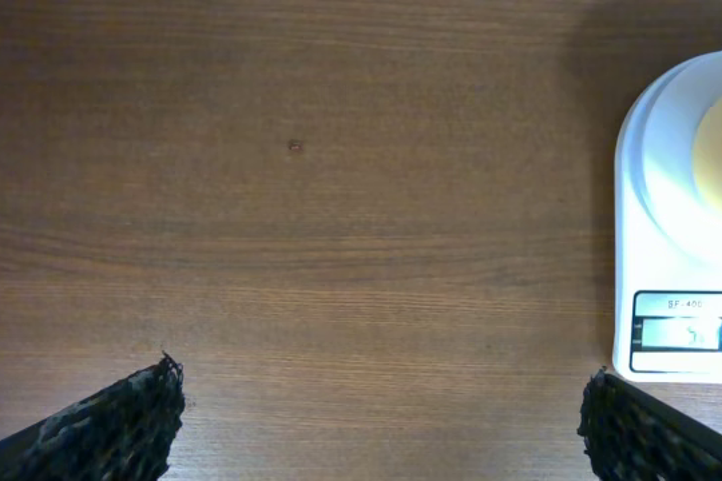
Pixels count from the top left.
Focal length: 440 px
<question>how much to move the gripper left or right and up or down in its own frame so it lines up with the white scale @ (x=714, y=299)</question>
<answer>Right 21.5 centimeters / down 8.8 centimeters</answer>
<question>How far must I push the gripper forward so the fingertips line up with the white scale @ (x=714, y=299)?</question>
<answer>~16.8 centimeters</answer>
